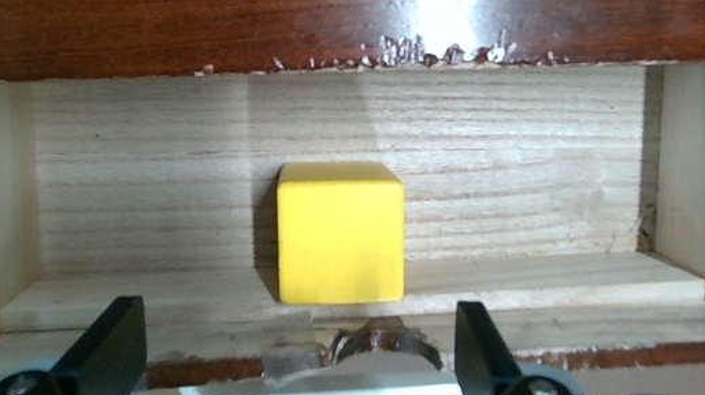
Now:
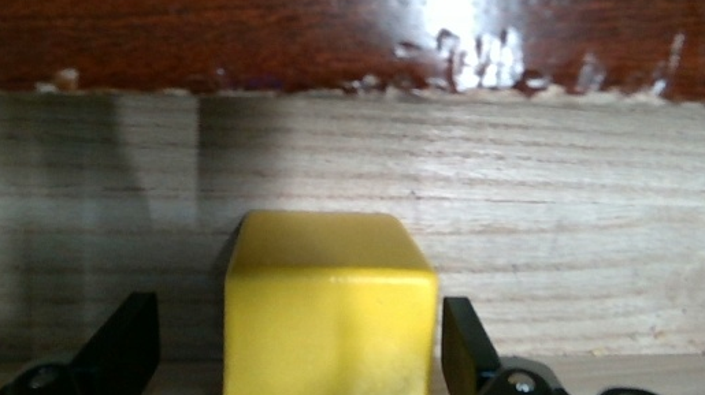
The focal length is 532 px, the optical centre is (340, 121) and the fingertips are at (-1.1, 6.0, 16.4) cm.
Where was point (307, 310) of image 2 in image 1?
[329, 206]
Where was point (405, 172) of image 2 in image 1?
[387, 133]
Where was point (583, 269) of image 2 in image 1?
[515, 195]
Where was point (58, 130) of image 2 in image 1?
[158, 116]
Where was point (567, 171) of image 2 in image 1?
[498, 127]
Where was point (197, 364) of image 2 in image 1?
[253, 268]
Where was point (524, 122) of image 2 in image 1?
[465, 94]
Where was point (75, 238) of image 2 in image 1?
[171, 187]
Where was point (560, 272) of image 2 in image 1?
[499, 197]
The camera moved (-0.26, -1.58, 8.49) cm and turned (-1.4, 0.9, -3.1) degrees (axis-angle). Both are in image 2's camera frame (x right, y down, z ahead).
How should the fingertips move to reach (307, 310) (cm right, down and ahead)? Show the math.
In image 1: (329, 206)
Lens distortion: small
Without the rotation = (329, 206) rotated by (1.4, -0.9, 3.1) degrees = (316, 192)
Parallax in y = 192 - 310 = -118 px
Pixels from centre = 192 - 121 = 71 px
Depth = (focal length · move down - pixels from centre · move ahead) / parallax = (532 · (-1.58) - 71 · 8.49) / (-118) = (-840.56 - 602.79) / (-118) = -1443.35 / (-118) = 12.2 cm
Right of the camera = (x - centre x) · depth / focal length = (307 - 340) · 12.2 / 532 = -0.8 cm
Down from the camera = (y - centre y) · depth / focal length = (310 - 121) · 12.2 / 532 = 4.3 cm
Offset = (right, down, depth) - fingertips = (-0.8, 4.3, 12.2) - (-1.1, 6.0, 16.4) = (0.3, -1.7, -4.2) cm
Would the fingertips close on that exact spot? no
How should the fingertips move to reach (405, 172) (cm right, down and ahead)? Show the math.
In image 1: (387, 133)
Lens distortion: small
Without the rotation = (387, 133) rotated by (1.4, -0.9, 3.1) degrees = (378, 122)
Parallax in y = 122 - 172 = -50 px
Pixels from centre = 122 - 121 = 1 px
Depth = (focal length · move down - pixels from centre · move ahead) / parallax = (532 · (-1.58) - 1 · 8.49) / (-50) = (-840.56 - 8.49) / (-50) = -849.05 / (-50) = 17.0 cm
Right of the camera = (x - centre x) · depth / focal length = (405 - 340) · 17.0 / 532 = 2.1 cm
Down from the camera = (y - centre y) · depth / focal length = (172 - 121) · 17.0 / 532 = 1.6 cm
Offset = (right, down, depth) - fingertips = (2.1, 1.6, 17.0) - (-1.1, 6.0, 16.4) = (3.2, -4.4, 0.6) cm
Would the fingertips close on that exact spot? no
